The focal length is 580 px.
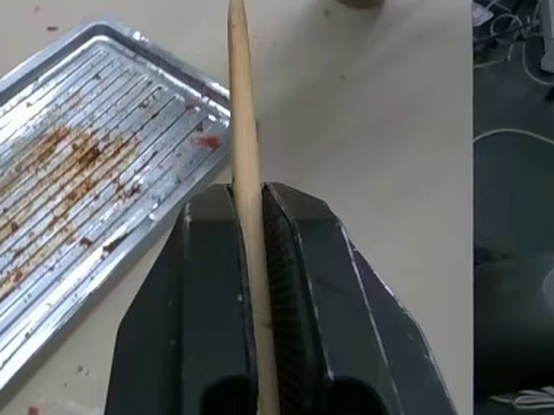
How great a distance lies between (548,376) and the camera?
0.481 meters

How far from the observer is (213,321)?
64 mm

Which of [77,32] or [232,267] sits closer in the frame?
[232,267]

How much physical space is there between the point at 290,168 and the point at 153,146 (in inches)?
2.99

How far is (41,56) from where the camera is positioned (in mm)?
334

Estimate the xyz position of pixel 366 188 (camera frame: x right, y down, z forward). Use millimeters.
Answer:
(46, -10, 313)

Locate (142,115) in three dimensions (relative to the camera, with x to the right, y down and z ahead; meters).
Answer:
(-0.079, -0.053, 0.323)

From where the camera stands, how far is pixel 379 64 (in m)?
0.375

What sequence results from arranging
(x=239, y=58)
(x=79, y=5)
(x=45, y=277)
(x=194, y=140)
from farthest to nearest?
(x=79, y=5), (x=194, y=140), (x=45, y=277), (x=239, y=58)

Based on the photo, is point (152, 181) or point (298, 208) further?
point (152, 181)

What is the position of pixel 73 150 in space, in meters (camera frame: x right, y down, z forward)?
(-0.112, -0.031, 0.303)

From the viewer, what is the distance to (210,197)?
0.293 feet

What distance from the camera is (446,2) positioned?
1.386 feet

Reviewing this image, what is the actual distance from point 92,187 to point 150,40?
12.3 cm

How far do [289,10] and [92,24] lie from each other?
13.6cm

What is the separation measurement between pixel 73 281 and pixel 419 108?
22.3cm

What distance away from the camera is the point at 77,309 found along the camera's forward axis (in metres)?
0.250

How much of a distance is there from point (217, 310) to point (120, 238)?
0.222 m

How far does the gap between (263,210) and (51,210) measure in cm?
21.6

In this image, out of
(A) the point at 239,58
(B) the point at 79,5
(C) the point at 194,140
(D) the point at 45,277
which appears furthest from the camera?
(B) the point at 79,5

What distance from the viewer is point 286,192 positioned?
0.301 ft

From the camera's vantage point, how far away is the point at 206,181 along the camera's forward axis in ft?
0.994
